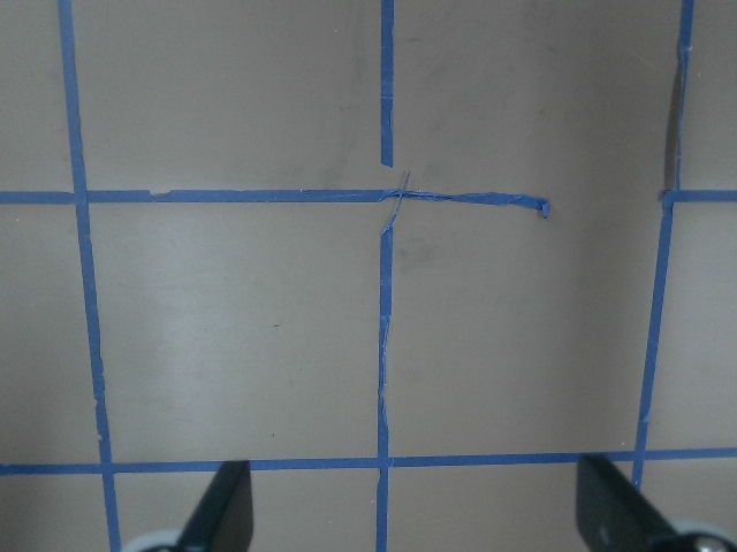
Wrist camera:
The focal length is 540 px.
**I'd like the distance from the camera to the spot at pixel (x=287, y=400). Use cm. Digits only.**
46.8

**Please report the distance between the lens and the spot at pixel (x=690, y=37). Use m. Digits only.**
0.421

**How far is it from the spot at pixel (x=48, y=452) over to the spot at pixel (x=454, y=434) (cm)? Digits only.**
35.8

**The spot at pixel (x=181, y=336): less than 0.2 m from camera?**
no

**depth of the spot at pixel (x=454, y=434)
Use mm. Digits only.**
483

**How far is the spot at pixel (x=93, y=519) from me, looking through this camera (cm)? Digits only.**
48.3

